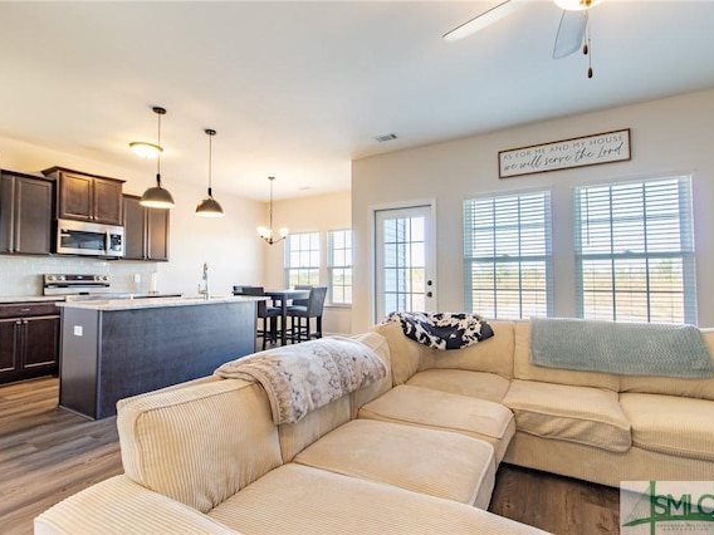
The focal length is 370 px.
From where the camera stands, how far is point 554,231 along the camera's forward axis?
3860mm

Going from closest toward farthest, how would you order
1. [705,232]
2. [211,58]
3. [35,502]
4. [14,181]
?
[35,502]
[211,58]
[705,232]
[14,181]

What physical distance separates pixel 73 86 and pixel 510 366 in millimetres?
4182

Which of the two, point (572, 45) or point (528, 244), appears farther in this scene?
point (528, 244)

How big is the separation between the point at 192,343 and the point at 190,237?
3076 millimetres

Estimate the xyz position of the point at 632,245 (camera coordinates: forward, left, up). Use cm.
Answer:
(353, -259, 21)

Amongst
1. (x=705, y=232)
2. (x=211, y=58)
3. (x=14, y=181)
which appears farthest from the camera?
(x=14, y=181)

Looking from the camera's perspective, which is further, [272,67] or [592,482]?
[272,67]

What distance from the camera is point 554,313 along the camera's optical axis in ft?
12.5

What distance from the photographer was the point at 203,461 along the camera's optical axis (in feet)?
3.64

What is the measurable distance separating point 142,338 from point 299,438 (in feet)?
7.89

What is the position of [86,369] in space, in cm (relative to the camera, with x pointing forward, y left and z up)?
(297, 224, -84)

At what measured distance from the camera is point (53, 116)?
3587 millimetres

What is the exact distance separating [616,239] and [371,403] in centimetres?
304

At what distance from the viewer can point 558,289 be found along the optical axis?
3.82 meters

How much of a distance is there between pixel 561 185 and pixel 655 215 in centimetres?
83

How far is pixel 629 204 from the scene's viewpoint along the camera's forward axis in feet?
11.7

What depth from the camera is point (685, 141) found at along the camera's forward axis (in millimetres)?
3366

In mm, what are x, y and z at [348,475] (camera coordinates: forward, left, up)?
(1332, 32, -753)

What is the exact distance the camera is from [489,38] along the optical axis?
2.53 m

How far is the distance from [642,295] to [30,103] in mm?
5953

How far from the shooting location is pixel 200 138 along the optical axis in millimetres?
4207

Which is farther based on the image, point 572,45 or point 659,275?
point 659,275
